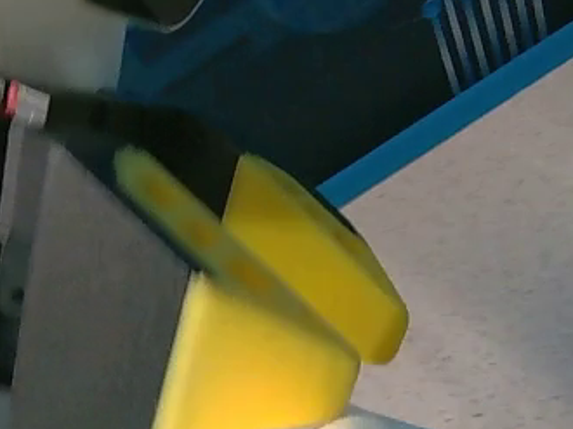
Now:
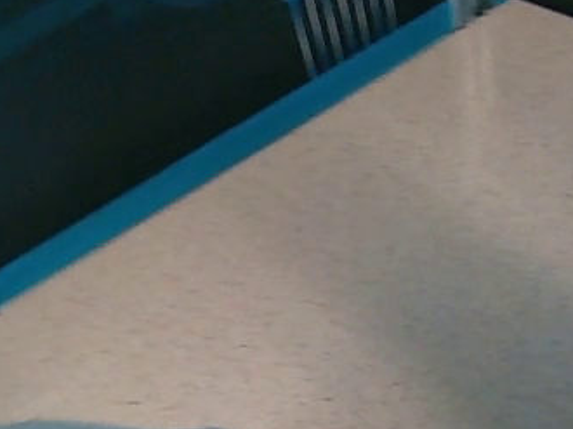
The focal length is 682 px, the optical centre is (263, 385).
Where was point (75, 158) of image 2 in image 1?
hidden
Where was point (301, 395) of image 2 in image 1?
[447, 410]
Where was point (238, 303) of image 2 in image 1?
hidden
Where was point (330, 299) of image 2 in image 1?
[479, 310]
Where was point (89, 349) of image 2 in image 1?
hidden
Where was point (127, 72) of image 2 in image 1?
[268, 99]
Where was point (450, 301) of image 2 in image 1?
out of view
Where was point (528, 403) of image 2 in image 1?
out of view
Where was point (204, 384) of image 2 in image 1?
hidden
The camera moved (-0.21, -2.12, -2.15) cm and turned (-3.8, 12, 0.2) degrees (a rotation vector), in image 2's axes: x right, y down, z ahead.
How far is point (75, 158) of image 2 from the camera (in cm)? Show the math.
In image 1: hidden, so can't triangulate
Estimated depth ≈ 68.9 cm
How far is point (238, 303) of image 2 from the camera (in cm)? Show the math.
In image 1: hidden, so can't triangulate
Estimated depth ≈ 57.0 cm
